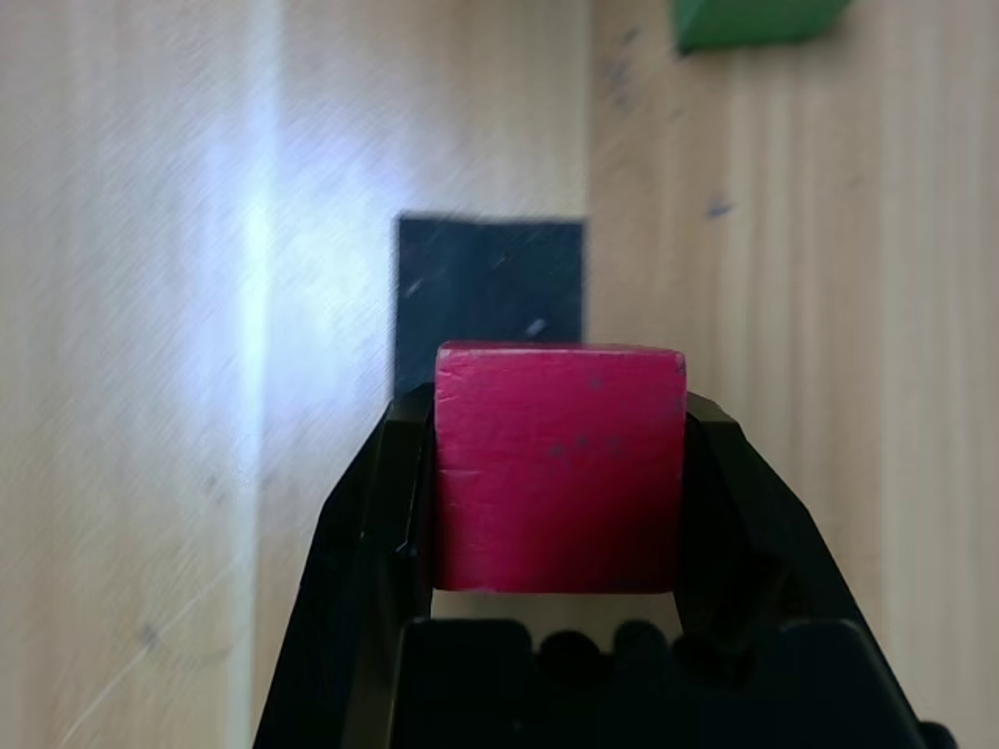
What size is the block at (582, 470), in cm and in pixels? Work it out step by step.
True size ≈ 3.9 cm
Edge pixels: (434, 466), (680, 473)
Apparent size = √((680 - 434)² + (473 - 466)²) = 246 px
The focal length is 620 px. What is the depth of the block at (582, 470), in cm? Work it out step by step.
Distance = focal length · true size / apparent size = 620 · 3.9 / 246 = 9.8 cm
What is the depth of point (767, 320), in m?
0.157
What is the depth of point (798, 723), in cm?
5.2
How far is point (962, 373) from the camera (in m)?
0.158
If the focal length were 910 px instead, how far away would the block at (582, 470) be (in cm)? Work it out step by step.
Distance = focal length · true size / apparent size = 910 · 3.9 / 246 = 14.4 cm
